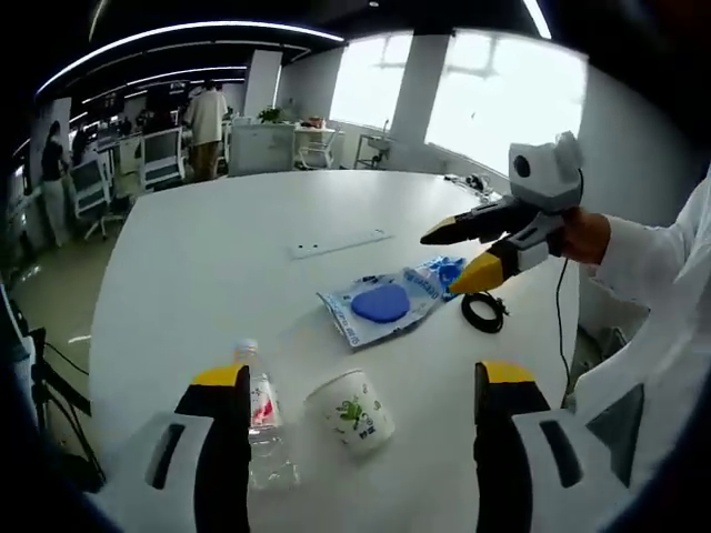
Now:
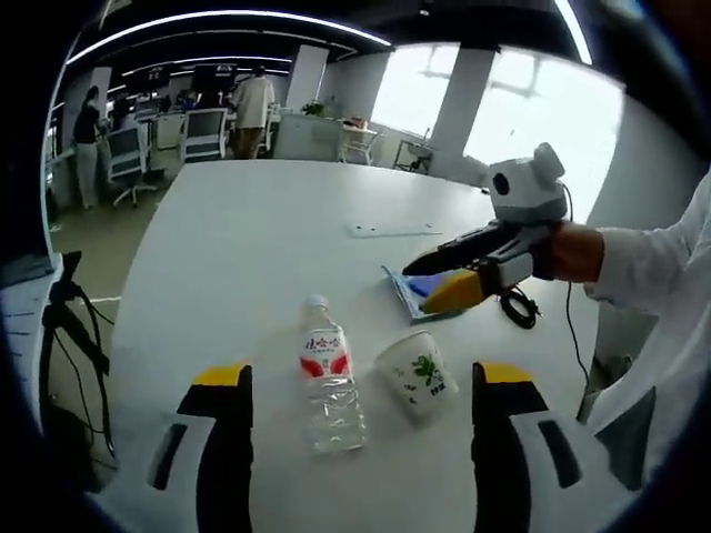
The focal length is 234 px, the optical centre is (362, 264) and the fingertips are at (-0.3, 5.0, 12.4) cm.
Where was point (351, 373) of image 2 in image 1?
[275, 421]
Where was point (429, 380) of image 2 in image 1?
[356, 424]
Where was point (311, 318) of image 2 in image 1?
[243, 362]
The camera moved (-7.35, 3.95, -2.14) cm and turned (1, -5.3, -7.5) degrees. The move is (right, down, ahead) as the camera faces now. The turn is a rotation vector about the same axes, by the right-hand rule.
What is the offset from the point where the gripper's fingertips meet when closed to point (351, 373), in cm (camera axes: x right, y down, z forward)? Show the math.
Same point in image 1: (275, 421)
Lens distortion: too large to triangulate
Depth by eye ≈ 19.9 cm
Right of the camera ≈ -1.1 cm
Down from the camera ≈ 10.1 cm
From the fingertips = (right, down, depth) - fingertips = (-1.1, 10.1, 19.9) - (-0.3, 5.0, 12.4) = (-0.8, 5.1, 7.5) cm
Would the fingertips close on that exact spot? no
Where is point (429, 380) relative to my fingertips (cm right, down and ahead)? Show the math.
Same point in image 1: (356, 424)
Lens distortion: too large to triangulate
Depth by eye ≈ 20.3 cm
Right of the camera ≈ 6.6 cm
Down from the camera ≈ 11.4 cm
From the fingertips = (right, down, depth) - fingertips = (6.6, 11.4, 20.3) - (-0.3, 5.0, 12.4) = (6.9, 6.4, 7.9) cm
Would the fingertips close on that exact spot? no
